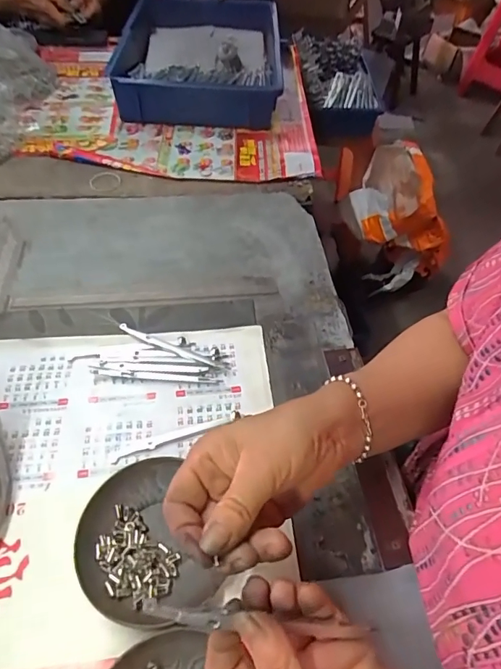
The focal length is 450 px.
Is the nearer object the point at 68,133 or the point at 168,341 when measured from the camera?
the point at 168,341

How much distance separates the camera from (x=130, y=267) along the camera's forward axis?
540 millimetres

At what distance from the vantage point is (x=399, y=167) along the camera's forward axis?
3.867ft

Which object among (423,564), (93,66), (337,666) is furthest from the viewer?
(93,66)

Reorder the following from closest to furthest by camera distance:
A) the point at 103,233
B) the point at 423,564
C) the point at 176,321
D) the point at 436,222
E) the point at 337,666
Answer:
the point at 337,666, the point at 423,564, the point at 176,321, the point at 103,233, the point at 436,222

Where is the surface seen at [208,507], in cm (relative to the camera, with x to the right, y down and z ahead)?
(-2.6, 10.6, 28.3)

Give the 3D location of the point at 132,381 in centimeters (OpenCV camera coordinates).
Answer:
(-11.4, 4.5, 44.4)

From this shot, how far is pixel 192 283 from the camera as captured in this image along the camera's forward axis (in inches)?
21.10

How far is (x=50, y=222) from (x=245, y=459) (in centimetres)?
46.7

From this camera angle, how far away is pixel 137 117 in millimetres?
749

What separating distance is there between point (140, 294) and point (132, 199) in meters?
0.187

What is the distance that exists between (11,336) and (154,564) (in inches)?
10.96

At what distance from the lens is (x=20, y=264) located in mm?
543

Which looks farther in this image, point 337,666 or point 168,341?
point 168,341

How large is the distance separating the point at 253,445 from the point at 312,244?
1.151ft

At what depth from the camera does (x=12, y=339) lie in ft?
1.510

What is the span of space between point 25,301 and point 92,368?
0.131 metres

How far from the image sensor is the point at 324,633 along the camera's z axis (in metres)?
0.250

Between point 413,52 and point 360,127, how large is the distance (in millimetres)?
1248

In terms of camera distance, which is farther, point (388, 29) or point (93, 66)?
point (388, 29)

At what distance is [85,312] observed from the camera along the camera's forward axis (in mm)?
503

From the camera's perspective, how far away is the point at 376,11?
191.0cm

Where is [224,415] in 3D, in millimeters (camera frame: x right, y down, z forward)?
(-25, 75, 426)
